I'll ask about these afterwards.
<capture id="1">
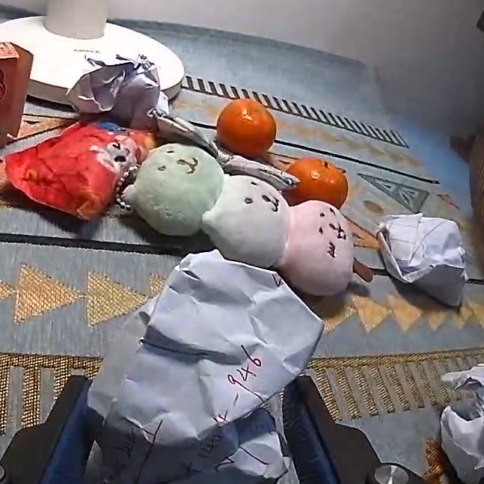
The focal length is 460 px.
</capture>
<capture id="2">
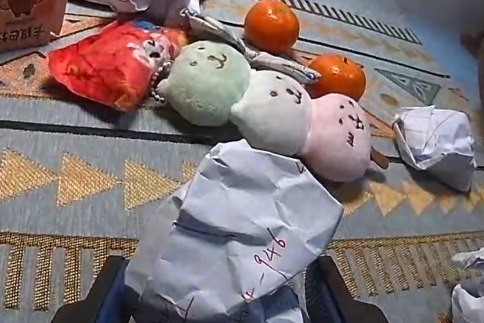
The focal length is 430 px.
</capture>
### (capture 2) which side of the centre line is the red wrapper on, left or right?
left

